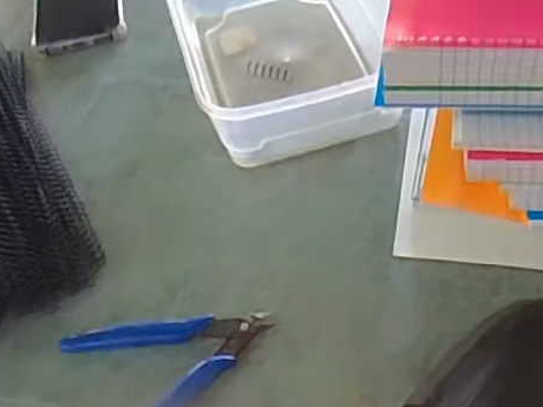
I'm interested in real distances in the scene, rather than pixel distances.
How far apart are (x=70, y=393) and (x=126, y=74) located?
282 mm

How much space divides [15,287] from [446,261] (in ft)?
0.897

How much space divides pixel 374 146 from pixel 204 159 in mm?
125

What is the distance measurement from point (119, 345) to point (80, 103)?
22.8 centimetres

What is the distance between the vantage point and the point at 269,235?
0.472 metres

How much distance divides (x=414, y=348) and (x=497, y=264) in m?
0.080

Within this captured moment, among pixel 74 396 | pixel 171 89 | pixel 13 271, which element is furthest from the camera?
pixel 171 89

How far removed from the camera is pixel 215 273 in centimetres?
45.9

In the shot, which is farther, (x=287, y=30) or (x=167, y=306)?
(x=287, y=30)

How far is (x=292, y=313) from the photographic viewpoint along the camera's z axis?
432 mm

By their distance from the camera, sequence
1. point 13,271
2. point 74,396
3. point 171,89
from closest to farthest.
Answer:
1. point 74,396
2. point 13,271
3. point 171,89

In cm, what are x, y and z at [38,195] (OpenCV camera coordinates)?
(-16.5, -0.6, 51.4)

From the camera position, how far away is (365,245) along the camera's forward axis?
0.458 meters

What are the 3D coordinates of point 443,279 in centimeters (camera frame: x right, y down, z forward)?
(10.6, 4.7, 44.0)

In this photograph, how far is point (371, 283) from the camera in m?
0.441

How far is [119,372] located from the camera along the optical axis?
1.404 ft

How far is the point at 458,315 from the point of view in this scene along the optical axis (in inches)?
16.56

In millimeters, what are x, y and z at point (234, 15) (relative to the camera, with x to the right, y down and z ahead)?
(-33, -165, 627)

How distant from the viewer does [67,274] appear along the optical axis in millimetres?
471

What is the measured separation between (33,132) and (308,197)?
0.225m

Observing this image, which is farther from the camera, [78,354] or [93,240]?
[93,240]

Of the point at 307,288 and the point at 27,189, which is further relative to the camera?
the point at 27,189

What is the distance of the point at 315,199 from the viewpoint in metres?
0.489
